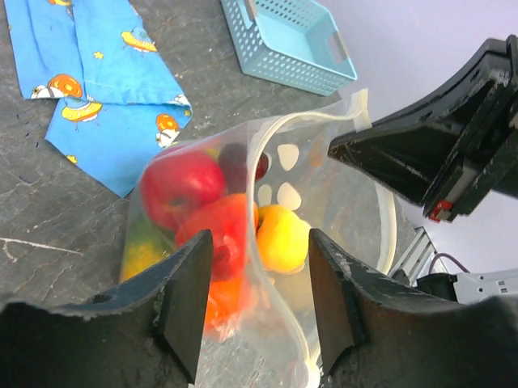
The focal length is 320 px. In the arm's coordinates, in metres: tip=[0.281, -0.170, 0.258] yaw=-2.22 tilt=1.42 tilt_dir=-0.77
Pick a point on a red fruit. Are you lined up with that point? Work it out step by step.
Red fruit: at (180, 181)
Spot straight below the gripper: (118, 306)
Gap right in the image ≈ -0.001 m
Gap up in the image ≈ 0.084 m
Image right, in the arm's axes = (cos(yaw), sin(yaw)) = (cos(-2.22), sin(-2.22)) = (-0.605, -0.797)
Image up, in the arm's axes = (-sin(yaw), cos(yaw)) = (0.797, -0.605)
Move = gap right × image right + gap up × image up = -0.001 × (-0.605, -0.797) + 0.084 × (0.797, -0.605) = (0.068, -0.050) m
Goal = tip + move = (0.281, -0.170) + (0.068, -0.050) = (0.349, -0.220) m
Distance to move = √(0.068² + (-0.050)²) = 0.084 m
Lined up (within 0.02 m)? 0.084 ≥ 0.02, so no
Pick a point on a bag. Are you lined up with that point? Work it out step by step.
Bag: at (281, 198)
Spot straight below the gripper: (118, 306)
Gap right in the image ≈ 0.095 m
Gap up in the image ≈ 0.090 m
Image right, in the arm's axes = (cos(yaw), sin(yaw)) = (cos(-2.22), sin(-2.22)) = (-0.605, -0.797)
Image up, in the arm's axes = (-sin(yaw), cos(yaw)) = (0.797, -0.605)
Move = gap right × image right + gap up × image up = 0.095 × (-0.605, -0.797) + 0.090 × (0.797, -0.605) = (0.014, -0.130) m
Goal = tip + move = (0.281, -0.170) + (0.014, -0.130) = (0.295, -0.300) m
Distance to move = √(0.014² + (-0.130)²) = 0.131 m
Lined up (within 0.02 m)? 0.131 ≥ 0.02, so no
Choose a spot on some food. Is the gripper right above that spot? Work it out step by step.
Food: at (283, 234)
Spot straight below the gripper: (118, 306)
Gap right in the image ≈ 0.087 m
Gap up in the image ≈ 0.047 m
Image right, in the arm's axes = (cos(yaw), sin(yaw)) = (cos(-2.22), sin(-2.22)) = (-0.605, -0.797)
Image up, in the arm's axes = (-sin(yaw), cos(yaw)) = (0.797, -0.605)
Move = gap right × image right + gap up × image up = 0.087 × (-0.605, -0.797) + 0.047 × (0.797, -0.605) = (-0.015, -0.098) m
Goal = tip + move = (0.281, -0.170) + (-0.015, -0.098) = (0.266, -0.268) m
Distance to move = √((-0.015)² + (-0.098)²) = 0.099 m
Lined up (within 0.02 m)? 0.099 ≥ 0.02, so no
